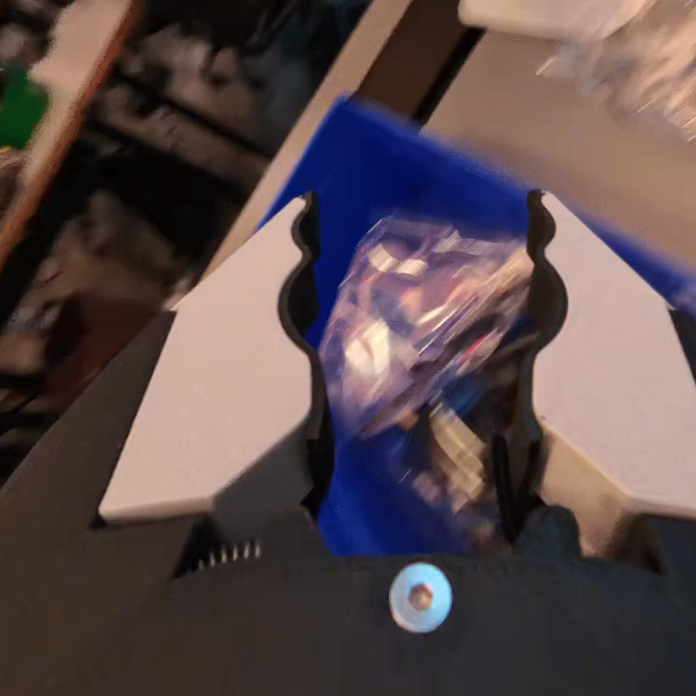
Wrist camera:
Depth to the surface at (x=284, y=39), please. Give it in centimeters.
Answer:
About 199.2 centimetres
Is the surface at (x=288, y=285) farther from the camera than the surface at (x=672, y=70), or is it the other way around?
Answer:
The surface at (x=672, y=70)
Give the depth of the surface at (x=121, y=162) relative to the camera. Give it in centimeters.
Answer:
About 188.5 centimetres
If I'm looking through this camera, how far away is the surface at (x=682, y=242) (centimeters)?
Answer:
About 24.4 centimetres
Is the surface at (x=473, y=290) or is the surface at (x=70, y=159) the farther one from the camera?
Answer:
The surface at (x=70, y=159)
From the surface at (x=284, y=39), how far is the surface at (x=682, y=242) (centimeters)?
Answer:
About 221.4 centimetres
